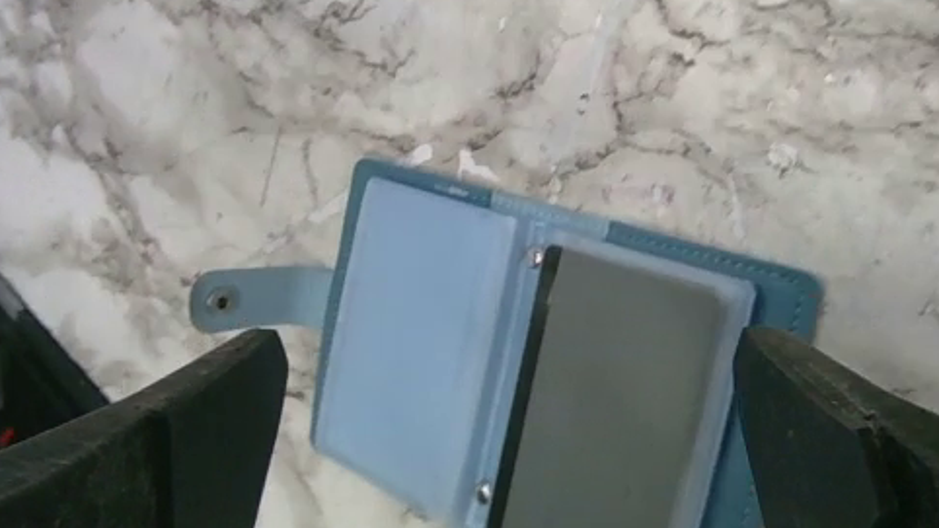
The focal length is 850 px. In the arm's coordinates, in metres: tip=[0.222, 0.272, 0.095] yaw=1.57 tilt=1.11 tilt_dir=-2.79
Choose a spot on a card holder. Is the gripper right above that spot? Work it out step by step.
Card holder: pixel (523, 386)
Going straight down, the gripper lands at: (688, 343)
Gap right in the picture: about -0.051 m
Gap up in the picture: about -0.011 m
Picture right, in the arm's axes = (cos(yaw), sin(yaw)) = (cos(1.57), sin(1.57)) = (0.001, 1.000)
Picture up, in the arm's axes = (-sin(yaw), cos(yaw)) = (-1.000, 0.001)
Move = gap right * picture right + gap up * picture up = -0.051 * (0.001, 1.000) + (-0.011) * (-1.000, 0.001) = (0.011, -0.051) m
Goal = tip + move = (0.222, 0.272) + (0.011, -0.051) = (0.233, 0.221) m
Length of the move = sqrt(0.011^2 + (-0.051)^2) = 0.052 m
Lined up (within 0.02 m)? 0.052 >= 0.02, so no
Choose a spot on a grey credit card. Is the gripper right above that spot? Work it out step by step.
Grey credit card: pixel (626, 324)
Going straight down, the gripper lands at: (688, 343)
Gap right in the picture: about -0.018 m
Gap up in the picture: about 0.005 m
Picture right, in the arm's axes = (cos(yaw), sin(yaw)) = (cos(1.57), sin(1.57)) = (0.001, 1.000)
Picture up, in the arm's axes = (-sin(yaw), cos(yaw)) = (-1.000, 0.001)
Move = gap right * picture right + gap up * picture up = -0.018 * (0.001, 1.000) + 0.005 * (-1.000, 0.001) = (-0.005, -0.018) m
Goal = tip + move = (0.222, 0.272) + (-0.005, -0.018) = (0.217, 0.254) m
Length of the move = sqrt((-0.005)^2 + (-0.018)^2) = 0.019 m
Lined up (within 0.02 m)? 0.019 < 0.02, so yes
